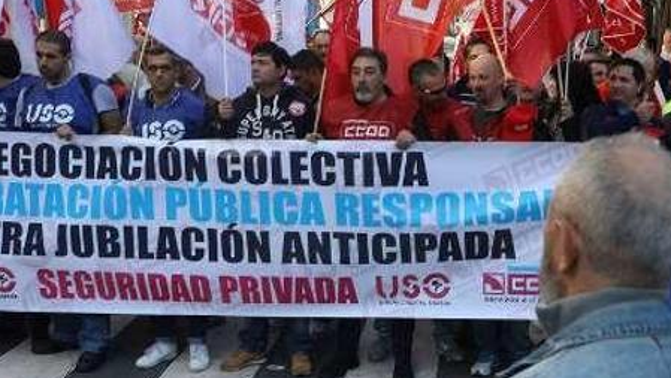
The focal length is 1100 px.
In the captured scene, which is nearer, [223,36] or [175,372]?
[175,372]

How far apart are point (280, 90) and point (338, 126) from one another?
0.55 meters

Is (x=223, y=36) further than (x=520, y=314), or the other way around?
(x=223, y=36)

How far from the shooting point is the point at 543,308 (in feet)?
5.28

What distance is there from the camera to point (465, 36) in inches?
544

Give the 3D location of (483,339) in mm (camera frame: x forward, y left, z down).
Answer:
(6778, -915, 933)

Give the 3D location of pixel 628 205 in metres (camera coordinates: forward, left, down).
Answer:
(1.57, -0.42, 0.02)

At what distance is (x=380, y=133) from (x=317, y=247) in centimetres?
78

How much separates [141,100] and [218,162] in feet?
4.07

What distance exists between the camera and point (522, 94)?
722 centimetres

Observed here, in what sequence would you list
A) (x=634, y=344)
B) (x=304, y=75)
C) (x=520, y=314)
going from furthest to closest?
(x=304, y=75)
(x=520, y=314)
(x=634, y=344)

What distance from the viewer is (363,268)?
660 centimetres

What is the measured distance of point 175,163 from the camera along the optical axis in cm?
674

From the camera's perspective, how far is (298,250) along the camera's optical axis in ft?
21.8

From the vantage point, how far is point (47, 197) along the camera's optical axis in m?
6.91

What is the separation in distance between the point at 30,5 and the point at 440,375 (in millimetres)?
3796

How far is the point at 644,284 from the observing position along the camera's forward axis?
159 cm

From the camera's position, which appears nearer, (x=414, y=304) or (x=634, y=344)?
(x=634, y=344)

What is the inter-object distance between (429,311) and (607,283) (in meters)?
4.99

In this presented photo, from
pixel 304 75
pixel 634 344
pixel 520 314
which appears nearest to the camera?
pixel 634 344

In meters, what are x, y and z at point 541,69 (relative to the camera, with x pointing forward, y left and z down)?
(6.89, -1.30, -0.75)

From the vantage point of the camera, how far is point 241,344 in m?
7.03

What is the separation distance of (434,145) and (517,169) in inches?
20.1
